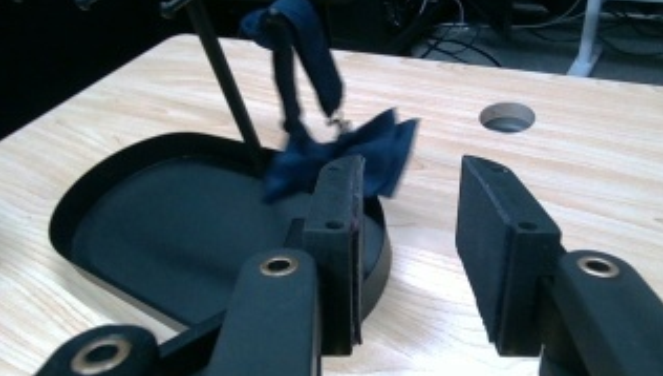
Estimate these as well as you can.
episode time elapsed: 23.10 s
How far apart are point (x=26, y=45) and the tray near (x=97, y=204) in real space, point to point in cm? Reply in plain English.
The distance is about 83.0 cm.
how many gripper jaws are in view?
two
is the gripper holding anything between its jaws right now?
no, nothing
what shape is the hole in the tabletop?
round
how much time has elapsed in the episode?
23.10 s
